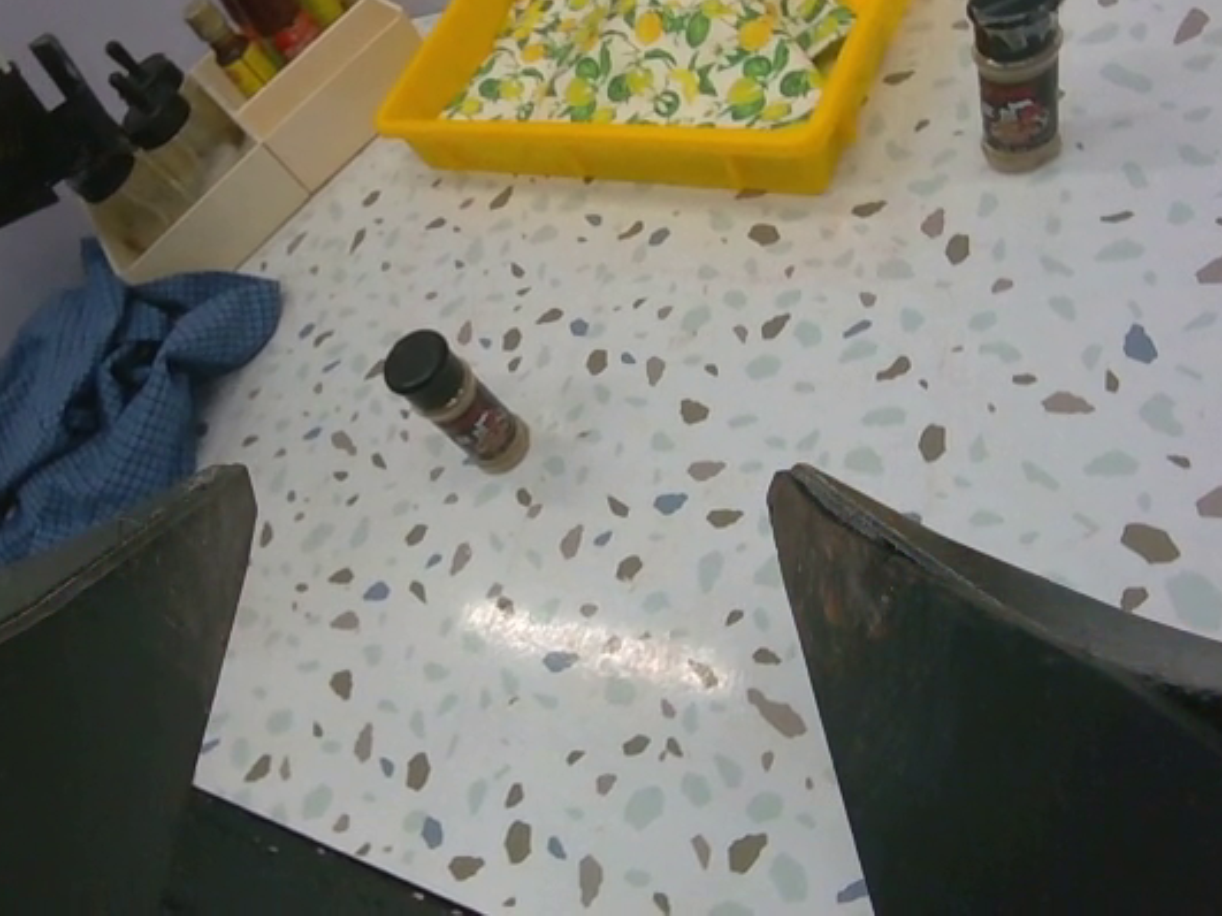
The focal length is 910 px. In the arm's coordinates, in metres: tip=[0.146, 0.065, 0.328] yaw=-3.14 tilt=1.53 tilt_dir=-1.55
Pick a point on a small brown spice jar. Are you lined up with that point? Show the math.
Small brown spice jar: pixel (429, 373)
Where the gripper would land if lowered straight down: (870, 828)
Gap right in the image: about -0.159 m
Gap up in the image: about 0.215 m
Image right, in the arm's axes = (cos(yaw), sin(yaw)) = (cos(-3.14), sin(-3.14)) = (-1.000, -0.002)
Image up, in the arm's axes = (-sin(yaw), cos(yaw)) = (0.002, -1.000)
Move = gap right * image right + gap up * image up = -0.159 * (-1.000, -0.002) + 0.215 * (0.002, -1.000) = (0.159, -0.215) m
Goal = tip + move = (0.146, 0.065) + (0.159, -0.215) = (0.305, -0.150) m
Length of the move = sqrt(0.159^2 + (-0.215)^2) = 0.267 m
Lined up (within 0.02 m)? 0.267 >= 0.02, so no
